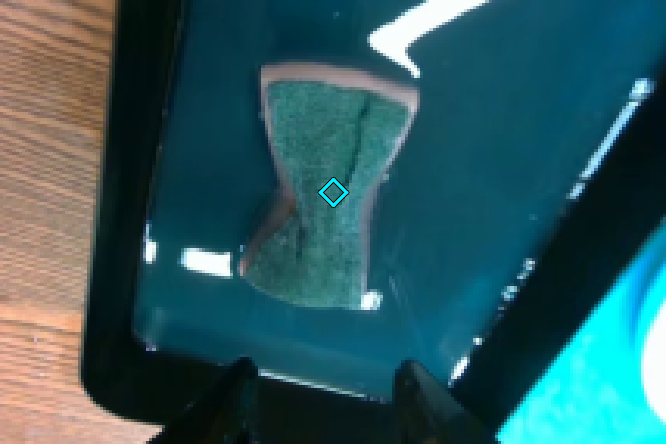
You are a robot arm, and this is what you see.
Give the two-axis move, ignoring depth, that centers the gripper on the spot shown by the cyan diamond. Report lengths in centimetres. Move 0.2 centimeters to the right and 1.7 centimeters up to align with the spot shown by the cyan diamond.
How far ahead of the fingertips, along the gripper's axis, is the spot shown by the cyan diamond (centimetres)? Estimated 7.4 centimeters.
